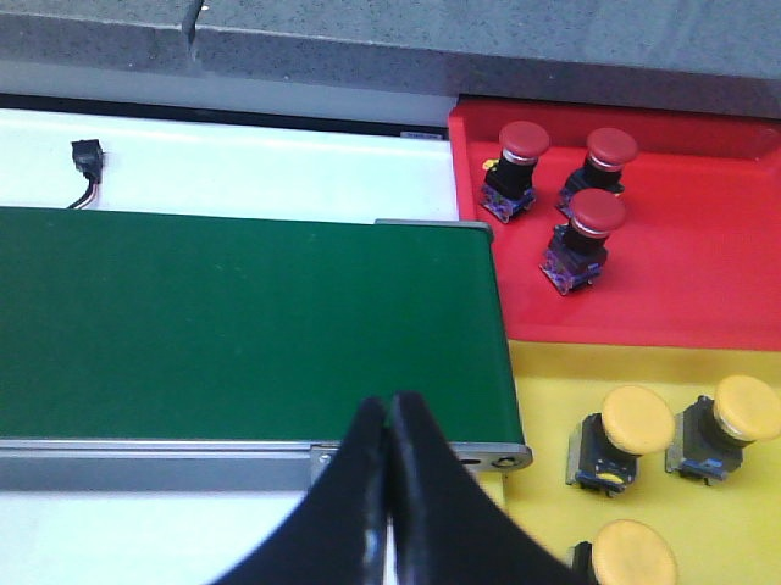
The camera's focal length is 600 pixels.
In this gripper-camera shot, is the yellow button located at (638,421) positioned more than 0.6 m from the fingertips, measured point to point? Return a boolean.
false
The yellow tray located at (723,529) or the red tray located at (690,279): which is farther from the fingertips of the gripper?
the red tray
